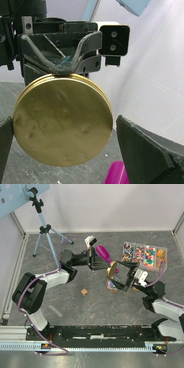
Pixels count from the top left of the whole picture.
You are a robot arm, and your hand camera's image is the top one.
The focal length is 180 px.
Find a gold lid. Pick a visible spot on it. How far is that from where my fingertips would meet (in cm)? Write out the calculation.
Where the fingertips would meet: at (64, 120), depth: about 15.0 cm
Gold lid: at (64, 128), depth: about 14.0 cm
Ahead = object depth - fingertip depth = 14.0 - 15.0 = -1.0 cm
Right of the fingertips: about -0.1 cm
Down from the fingertips: about 0.6 cm
Straight-line distance = sqrt(ahead^2 + right^2 + down^2) = sqrt((-1.0)^2 + (-0.1)^2 + 0.6^2) = 1.2 cm
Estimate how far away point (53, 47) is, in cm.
17.8
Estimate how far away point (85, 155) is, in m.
0.15
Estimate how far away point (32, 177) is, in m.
0.41
